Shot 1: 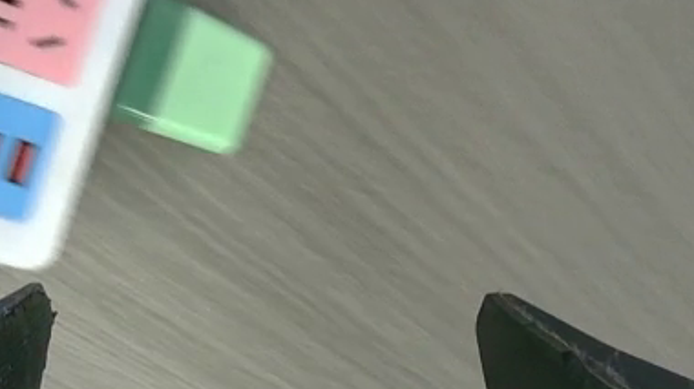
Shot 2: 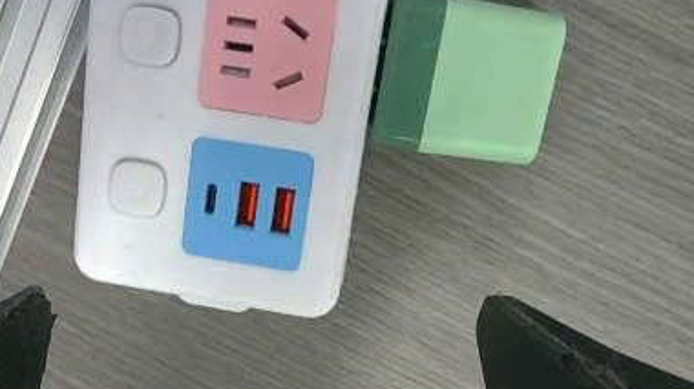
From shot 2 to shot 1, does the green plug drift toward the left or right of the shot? left
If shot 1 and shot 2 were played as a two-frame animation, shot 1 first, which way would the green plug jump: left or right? right
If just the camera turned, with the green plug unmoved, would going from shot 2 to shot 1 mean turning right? yes
